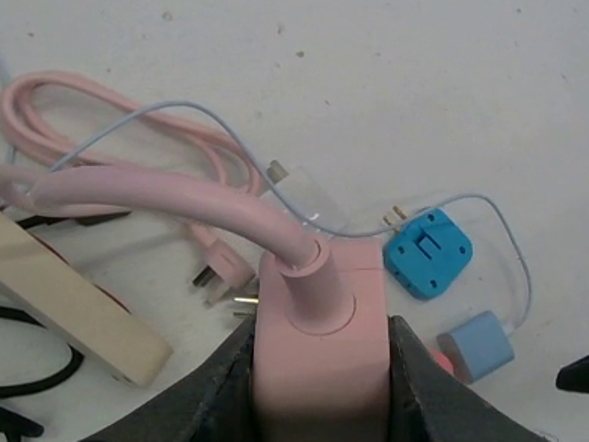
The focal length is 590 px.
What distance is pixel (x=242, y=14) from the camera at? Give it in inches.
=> 19.3 in
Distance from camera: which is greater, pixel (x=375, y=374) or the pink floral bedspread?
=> not in frame
